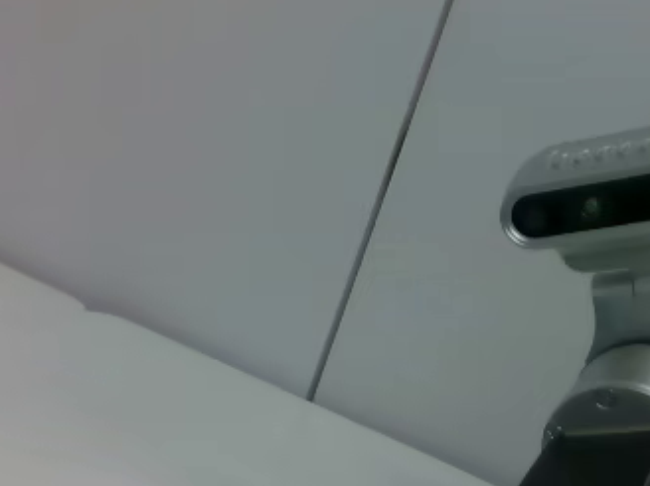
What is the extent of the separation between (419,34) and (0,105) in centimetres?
35.5

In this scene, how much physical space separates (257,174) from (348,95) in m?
0.094

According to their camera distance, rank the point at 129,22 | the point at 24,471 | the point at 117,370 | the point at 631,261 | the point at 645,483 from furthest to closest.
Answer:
the point at 129,22 > the point at 117,370 > the point at 24,471 > the point at 631,261 > the point at 645,483

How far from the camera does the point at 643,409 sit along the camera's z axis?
1.409 ft

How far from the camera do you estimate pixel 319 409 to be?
90.0cm

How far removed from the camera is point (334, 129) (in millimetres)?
914

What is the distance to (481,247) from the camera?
34.62 inches

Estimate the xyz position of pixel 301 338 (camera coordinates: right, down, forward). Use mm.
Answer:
(-18, 74, 925)

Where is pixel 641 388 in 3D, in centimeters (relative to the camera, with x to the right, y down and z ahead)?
(11.7, 5.4, 44.1)

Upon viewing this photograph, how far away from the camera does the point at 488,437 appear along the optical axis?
0.880 metres

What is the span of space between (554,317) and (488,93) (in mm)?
168

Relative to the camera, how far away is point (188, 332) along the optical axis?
3.137ft

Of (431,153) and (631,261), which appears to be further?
(431,153)

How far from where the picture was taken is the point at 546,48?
33.98 inches

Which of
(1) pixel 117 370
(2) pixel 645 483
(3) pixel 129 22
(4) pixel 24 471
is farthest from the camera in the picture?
(3) pixel 129 22

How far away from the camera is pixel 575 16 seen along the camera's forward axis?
0.856 m

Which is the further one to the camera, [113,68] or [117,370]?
[113,68]

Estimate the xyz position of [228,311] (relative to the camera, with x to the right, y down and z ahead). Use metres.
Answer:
(-0.076, 0.054, 0.945)

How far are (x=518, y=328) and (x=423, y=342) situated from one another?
7.2 centimetres

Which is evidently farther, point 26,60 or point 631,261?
point 26,60

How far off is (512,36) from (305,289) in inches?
9.52

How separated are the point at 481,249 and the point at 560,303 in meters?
0.069

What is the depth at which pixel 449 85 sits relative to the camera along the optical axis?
0.886 m
